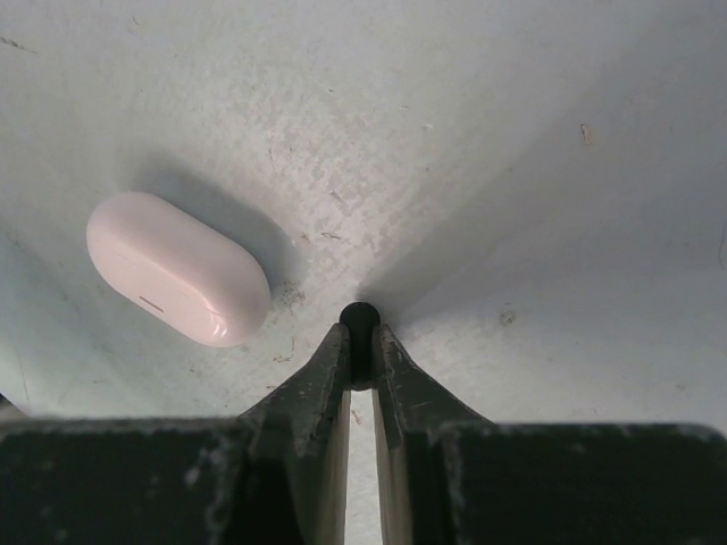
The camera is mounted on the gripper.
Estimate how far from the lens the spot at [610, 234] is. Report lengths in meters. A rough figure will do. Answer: 0.11 meters
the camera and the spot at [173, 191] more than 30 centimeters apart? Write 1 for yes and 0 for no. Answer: 0
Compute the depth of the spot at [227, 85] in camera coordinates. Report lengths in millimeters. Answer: 134 millimeters
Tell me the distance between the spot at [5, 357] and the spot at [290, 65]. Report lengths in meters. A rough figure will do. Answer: 0.28 meters
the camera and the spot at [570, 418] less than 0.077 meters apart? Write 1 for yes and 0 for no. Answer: 0
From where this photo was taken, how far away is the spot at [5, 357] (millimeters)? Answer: 291 millimeters
